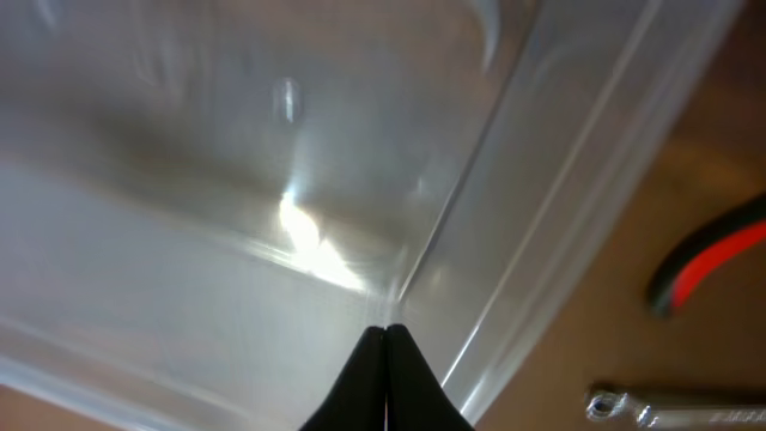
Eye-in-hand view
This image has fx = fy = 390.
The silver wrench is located 0.21 m from the end effector's fingertips.
